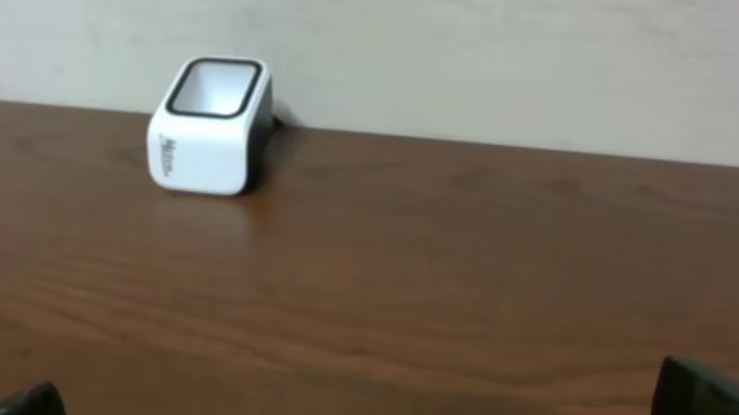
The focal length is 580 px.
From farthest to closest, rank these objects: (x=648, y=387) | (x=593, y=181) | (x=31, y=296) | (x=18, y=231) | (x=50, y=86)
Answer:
(x=50, y=86)
(x=593, y=181)
(x=18, y=231)
(x=31, y=296)
(x=648, y=387)

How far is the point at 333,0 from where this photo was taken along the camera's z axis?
55.5 cm

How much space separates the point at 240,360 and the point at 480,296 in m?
0.164

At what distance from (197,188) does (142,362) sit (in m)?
0.190

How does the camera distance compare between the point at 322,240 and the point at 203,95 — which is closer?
the point at 322,240

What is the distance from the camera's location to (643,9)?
0.531 meters

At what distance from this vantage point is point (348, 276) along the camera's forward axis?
0.408 metres

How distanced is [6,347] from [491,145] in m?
0.467

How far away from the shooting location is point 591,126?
59.0 centimetres

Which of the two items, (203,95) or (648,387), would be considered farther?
(203,95)

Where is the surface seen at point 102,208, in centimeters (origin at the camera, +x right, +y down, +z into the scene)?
(-22.1, 0.1, 47.2)

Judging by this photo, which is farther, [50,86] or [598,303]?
[50,86]

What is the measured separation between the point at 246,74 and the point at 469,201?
0.742ft

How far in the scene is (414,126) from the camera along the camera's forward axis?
61.2 cm

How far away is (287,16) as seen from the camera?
569mm

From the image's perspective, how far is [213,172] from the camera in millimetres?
473

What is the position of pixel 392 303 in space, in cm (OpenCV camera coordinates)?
(1.5, 6.3, 38.5)

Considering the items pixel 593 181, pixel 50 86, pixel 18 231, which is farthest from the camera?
pixel 50 86

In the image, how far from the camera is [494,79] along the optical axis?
57.7 cm

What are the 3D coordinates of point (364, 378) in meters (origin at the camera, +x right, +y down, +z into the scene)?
(-0.003, 0.096, 0.327)

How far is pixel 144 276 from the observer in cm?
39.6

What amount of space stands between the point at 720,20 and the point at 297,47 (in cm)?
39.0

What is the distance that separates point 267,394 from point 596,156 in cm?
43.6
